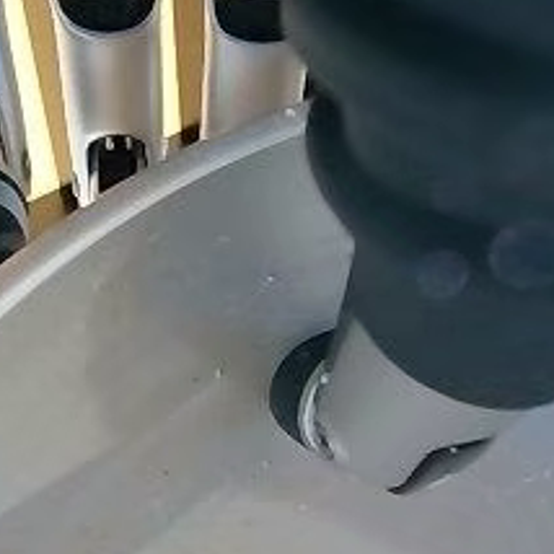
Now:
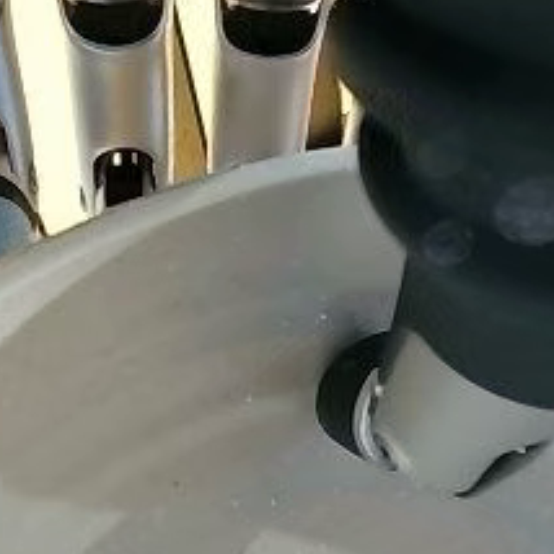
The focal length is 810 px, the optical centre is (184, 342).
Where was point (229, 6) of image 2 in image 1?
on the gripper
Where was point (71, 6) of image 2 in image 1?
on the gripper
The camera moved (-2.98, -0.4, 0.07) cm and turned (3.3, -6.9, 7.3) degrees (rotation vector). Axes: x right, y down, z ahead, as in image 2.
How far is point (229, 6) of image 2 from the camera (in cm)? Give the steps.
Match in image 1: it moves with the camera, so can't triangulate
Depth by eye ≈ 13.0 cm
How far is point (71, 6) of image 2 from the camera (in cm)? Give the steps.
Match in image 1: it moves with the camera, so can't triangulate
Depth by eye ≈ 13.1 cm
